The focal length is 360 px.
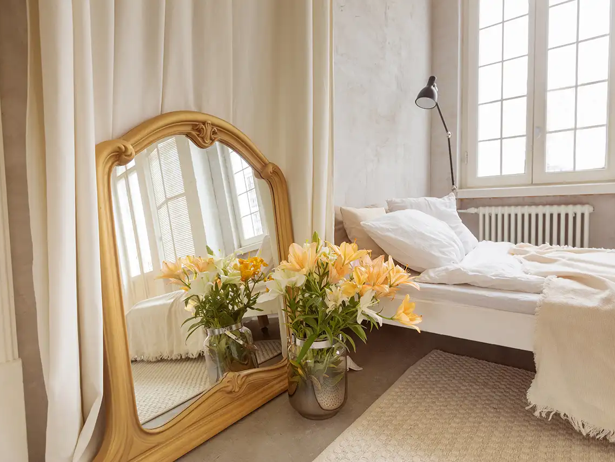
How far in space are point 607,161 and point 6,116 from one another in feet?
11.2

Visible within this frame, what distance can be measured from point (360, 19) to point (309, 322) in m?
1.91

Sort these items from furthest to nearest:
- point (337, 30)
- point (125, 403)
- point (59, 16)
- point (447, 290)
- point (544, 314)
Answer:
1. point (337, 30)
2. point (447, 290)
3. point (544, 314)
4. point (125, 403)
5. point (59, 16)

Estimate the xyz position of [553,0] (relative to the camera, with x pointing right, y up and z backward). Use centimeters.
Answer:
(192, 179, -277)

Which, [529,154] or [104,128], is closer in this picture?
[104,128]

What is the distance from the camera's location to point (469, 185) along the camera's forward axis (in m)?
3.21

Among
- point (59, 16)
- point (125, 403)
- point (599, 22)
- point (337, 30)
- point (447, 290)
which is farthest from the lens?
point (599, 22)

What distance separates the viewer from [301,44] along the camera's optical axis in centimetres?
148

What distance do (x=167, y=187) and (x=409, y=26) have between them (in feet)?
8.23

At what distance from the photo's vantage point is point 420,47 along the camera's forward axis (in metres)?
2.97

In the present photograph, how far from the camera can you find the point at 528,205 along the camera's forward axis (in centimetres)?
286

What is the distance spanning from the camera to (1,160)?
876mm

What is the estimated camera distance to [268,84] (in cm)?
151

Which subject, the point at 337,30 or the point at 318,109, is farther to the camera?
the point at 337,30

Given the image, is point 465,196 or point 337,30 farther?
point 465,196

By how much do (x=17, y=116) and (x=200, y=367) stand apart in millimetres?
854

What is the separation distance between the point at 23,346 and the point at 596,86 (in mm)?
3596

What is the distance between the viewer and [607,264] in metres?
1.56

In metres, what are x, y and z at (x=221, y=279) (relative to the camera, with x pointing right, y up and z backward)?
(-0.28, -0.16, -1.20)

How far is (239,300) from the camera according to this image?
125 cm

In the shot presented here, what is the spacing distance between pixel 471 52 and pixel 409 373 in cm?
287

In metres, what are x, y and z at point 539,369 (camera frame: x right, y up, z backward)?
(0.74, -0.44, -1.14)

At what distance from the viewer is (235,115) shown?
1.40 meters
